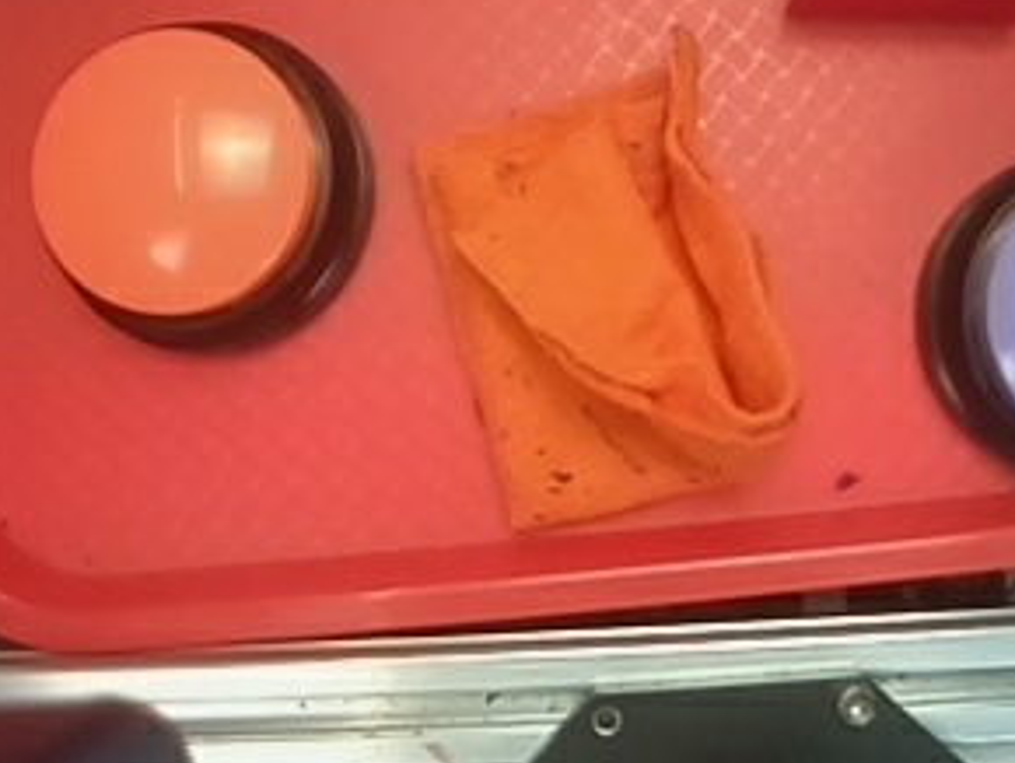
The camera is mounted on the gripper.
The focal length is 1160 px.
### With pixel x growing to the right, is the x of the orange button at (190, 176) minus the x of the rag negative or positive? Answer in JSON.
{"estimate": "negative"}

### If the orange button at (190, 176) drifted to the right in the image, would it gain clearance from the rag? Answer in JSON.
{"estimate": "no"}

